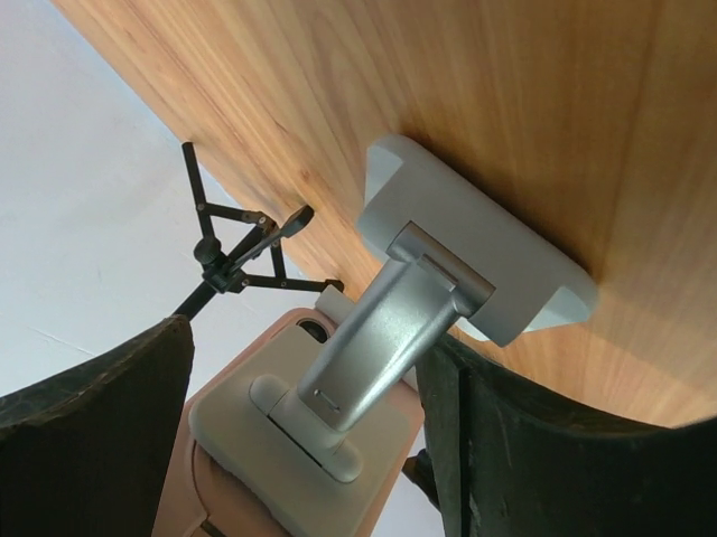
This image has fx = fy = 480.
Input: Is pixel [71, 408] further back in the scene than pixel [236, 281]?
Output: No
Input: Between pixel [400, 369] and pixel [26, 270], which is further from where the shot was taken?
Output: Pixel [26, 270]
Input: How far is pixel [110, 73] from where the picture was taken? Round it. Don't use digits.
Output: Thirty-eight centimetres
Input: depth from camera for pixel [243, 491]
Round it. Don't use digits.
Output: Fifteen centimetres
